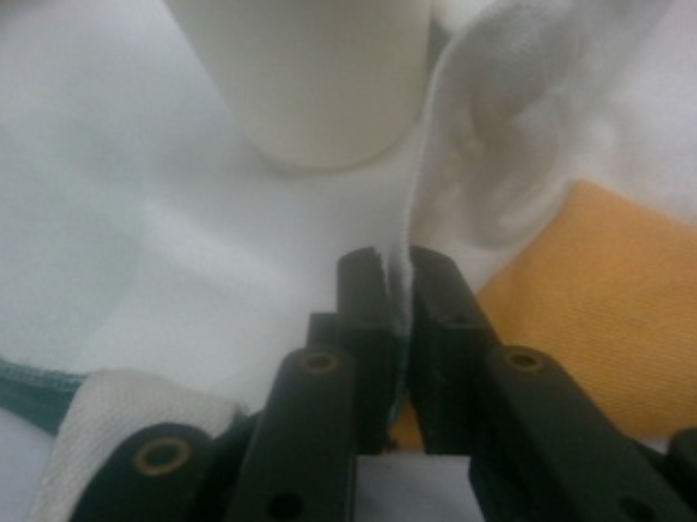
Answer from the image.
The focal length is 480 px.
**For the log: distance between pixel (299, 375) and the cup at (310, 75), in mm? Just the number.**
76

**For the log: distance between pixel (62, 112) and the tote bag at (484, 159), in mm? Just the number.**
152

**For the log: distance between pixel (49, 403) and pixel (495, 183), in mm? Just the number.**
130

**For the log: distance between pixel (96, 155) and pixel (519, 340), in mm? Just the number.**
151

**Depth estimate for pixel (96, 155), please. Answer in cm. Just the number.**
16.6

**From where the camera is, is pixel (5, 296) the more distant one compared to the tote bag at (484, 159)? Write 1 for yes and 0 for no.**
1

